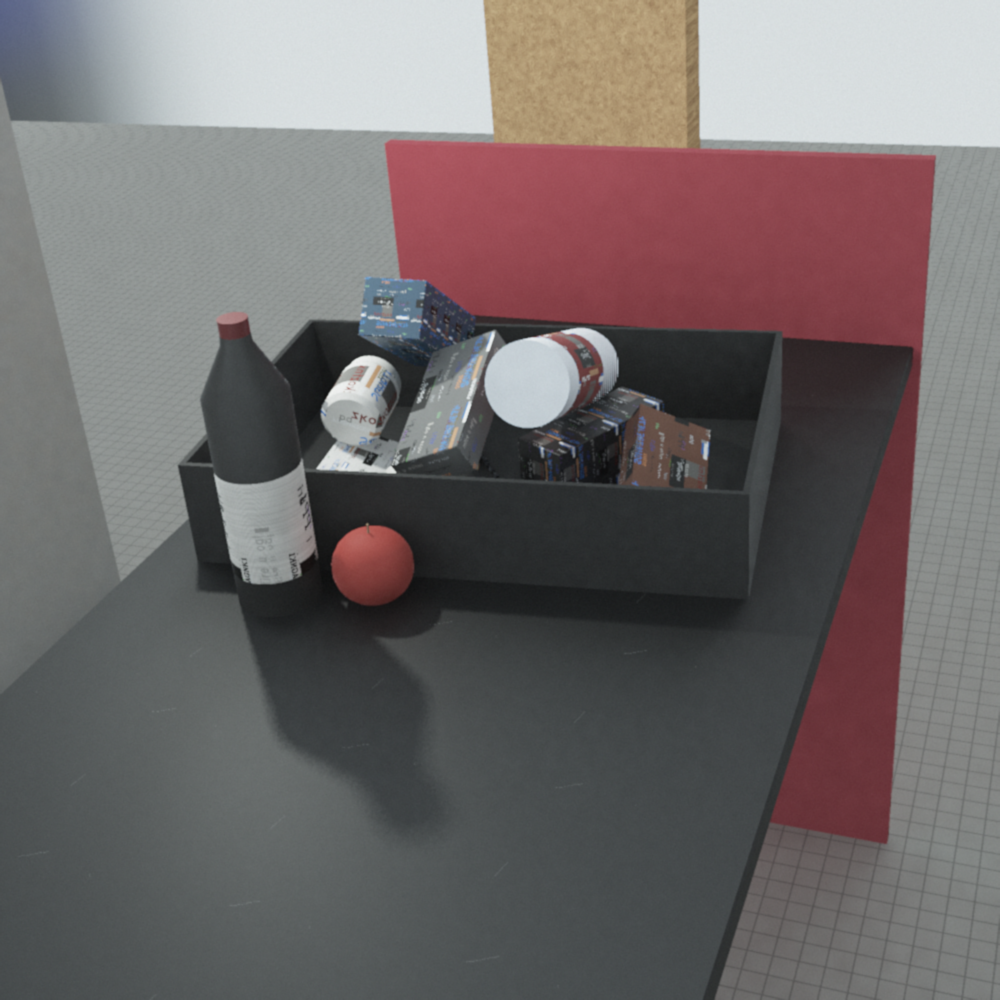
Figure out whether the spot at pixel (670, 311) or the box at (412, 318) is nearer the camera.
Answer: The box at (412, 318)
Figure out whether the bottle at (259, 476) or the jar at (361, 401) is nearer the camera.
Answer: The bottle
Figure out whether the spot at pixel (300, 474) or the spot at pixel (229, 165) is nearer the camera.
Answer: The spot at pixel (300, 474)
